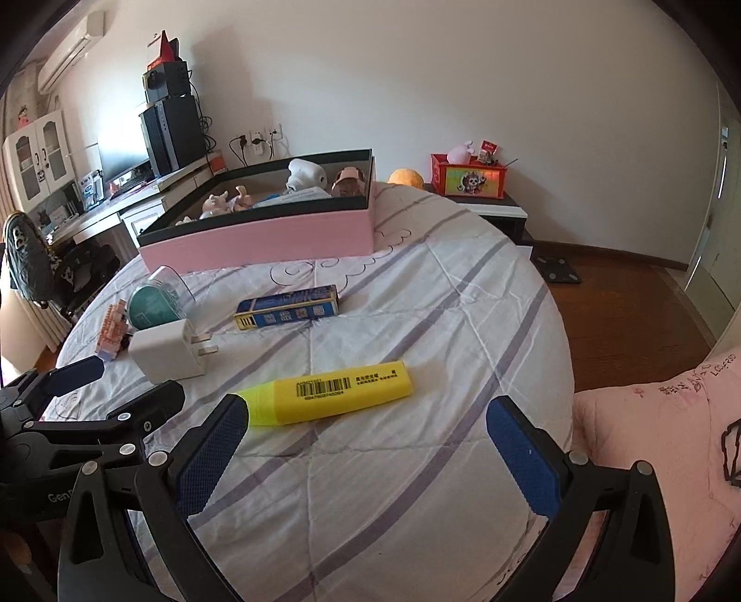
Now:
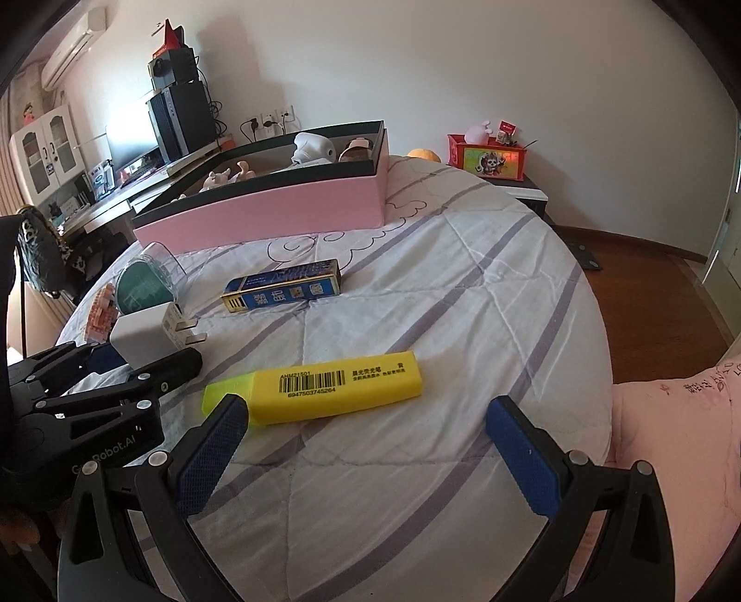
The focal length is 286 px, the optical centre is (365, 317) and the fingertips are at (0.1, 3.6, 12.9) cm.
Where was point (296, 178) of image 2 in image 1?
[294, 210]
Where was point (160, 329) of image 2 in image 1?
[179, 341]
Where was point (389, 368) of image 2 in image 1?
[384, 374]
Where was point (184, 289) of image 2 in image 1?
[192, 308]
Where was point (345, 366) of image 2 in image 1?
[349, 374]
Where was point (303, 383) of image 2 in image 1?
[316, 388]
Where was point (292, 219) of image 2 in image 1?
[291, 246]
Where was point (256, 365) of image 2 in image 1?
[270, 375]
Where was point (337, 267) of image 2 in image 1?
[335, 291]
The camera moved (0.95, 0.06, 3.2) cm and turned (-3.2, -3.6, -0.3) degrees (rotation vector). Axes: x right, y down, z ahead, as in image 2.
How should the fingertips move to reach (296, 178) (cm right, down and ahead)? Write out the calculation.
Same point in image 1: (294, 210)
Lens distortion: too large to triangulate
Depth ≈ 20.1 cm
Right of the camera ≈ -5.4 cm
Down from the camera ≈ -10.9 cm
From the fingertips = (right, down, depth) - fingertips = (-5.4, -10.9, 20.1) - (0.1, 3.6, 12.9) = (-5.5, -14.5, 7.2) cm
Would closing now pinch that exact spot? no
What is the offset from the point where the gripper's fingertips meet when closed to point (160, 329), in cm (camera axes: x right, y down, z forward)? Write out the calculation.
Same point in image 1: (179, 341)
Lens distortion: too large to triangulate
Depth ≈ 12.8 cm
Right of the camera ≈ -11.3 cm
Down from the camera ≈ 0.7 cm
From the fingertips = (right, down, depth) - fingertips = (-11.3, 0.7, 12.8) - (0.1, 3.6, 12.9) = (-11.4, -2.9, -0.1) cm
Would closing now pinch that exact spot? no
